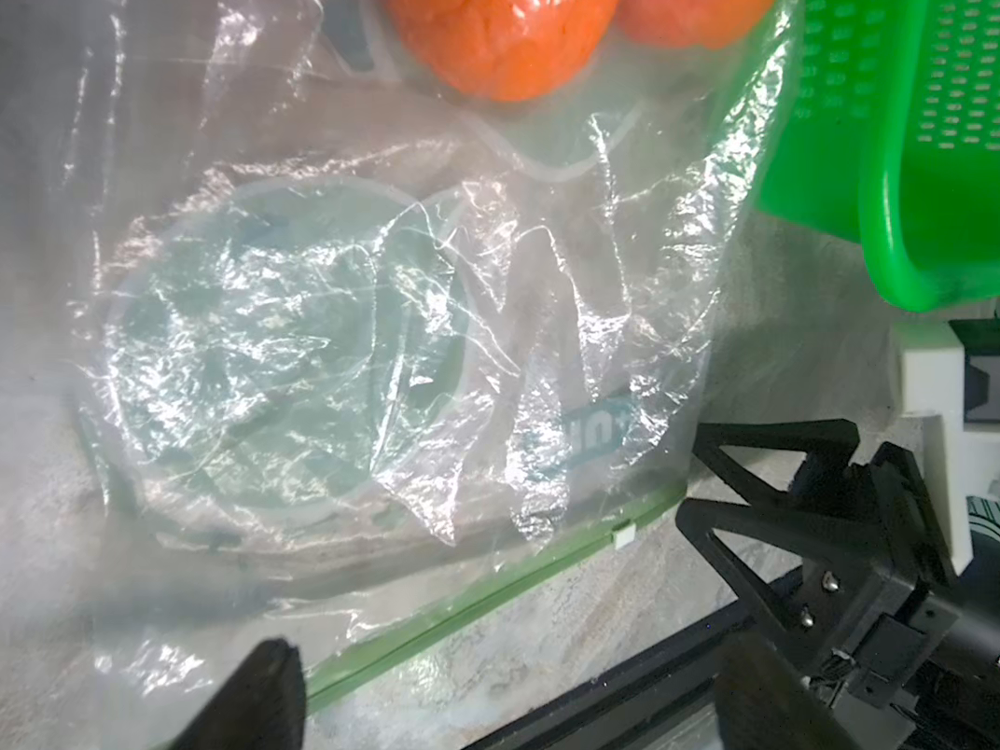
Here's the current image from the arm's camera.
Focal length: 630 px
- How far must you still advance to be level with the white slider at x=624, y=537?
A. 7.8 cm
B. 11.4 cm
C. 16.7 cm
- C
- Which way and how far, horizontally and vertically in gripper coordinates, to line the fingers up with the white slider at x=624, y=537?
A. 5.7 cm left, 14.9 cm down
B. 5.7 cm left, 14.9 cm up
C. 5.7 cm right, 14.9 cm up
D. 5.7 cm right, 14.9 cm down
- D
